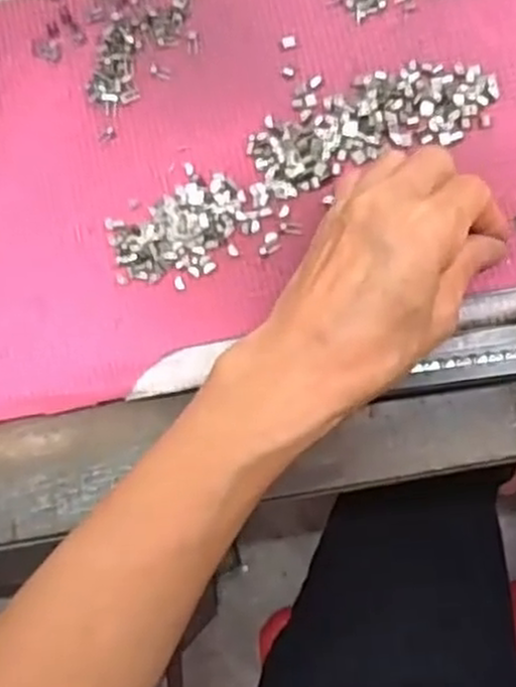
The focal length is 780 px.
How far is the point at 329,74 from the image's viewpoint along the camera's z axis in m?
0.39

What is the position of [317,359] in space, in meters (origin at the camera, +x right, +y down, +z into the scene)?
(0.023, 0.006, 0.296)

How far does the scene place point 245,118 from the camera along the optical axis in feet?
1.30

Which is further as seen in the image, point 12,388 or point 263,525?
point 263,525

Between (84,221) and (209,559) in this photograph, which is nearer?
(209,559)

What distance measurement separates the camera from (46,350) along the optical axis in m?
0.39

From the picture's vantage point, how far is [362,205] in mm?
305

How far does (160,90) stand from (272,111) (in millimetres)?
60

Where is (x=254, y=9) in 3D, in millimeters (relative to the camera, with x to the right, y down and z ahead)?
(0, -169, 408)

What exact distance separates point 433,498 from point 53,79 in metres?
0.40

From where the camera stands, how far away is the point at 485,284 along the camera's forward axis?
0.36 metres

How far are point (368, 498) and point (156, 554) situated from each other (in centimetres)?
33.5

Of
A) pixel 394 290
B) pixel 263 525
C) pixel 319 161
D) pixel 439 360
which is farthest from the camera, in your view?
pixel 263 525

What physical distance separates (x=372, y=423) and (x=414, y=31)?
196 mm

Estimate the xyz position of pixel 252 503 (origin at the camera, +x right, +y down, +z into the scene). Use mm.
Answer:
(-2, 63, 306)

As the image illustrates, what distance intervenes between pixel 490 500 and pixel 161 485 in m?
0.38

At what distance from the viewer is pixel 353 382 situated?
29.8 cm

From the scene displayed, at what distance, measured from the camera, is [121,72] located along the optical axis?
1.353 ft

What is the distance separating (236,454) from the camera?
296 mm

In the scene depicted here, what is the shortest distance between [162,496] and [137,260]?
0.433 feet

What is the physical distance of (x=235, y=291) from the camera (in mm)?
383

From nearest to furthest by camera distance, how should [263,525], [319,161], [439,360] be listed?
[439,360], [319,161], [263,525]

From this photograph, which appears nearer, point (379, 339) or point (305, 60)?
point (379, 339)
